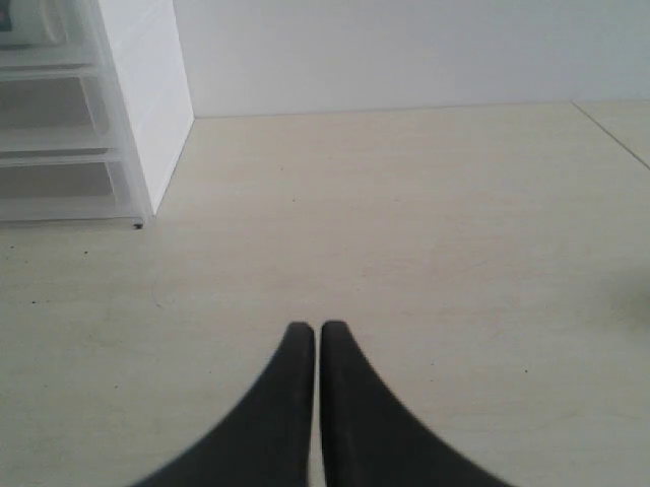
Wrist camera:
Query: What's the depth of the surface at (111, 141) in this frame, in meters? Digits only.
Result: 0.430
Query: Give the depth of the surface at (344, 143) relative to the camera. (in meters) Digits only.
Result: 0.598
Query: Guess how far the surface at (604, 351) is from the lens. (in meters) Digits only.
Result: 0.334
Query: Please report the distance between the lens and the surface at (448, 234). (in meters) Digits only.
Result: 0.444
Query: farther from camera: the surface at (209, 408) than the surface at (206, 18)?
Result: No.
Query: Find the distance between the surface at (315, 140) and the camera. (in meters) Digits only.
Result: 0.608
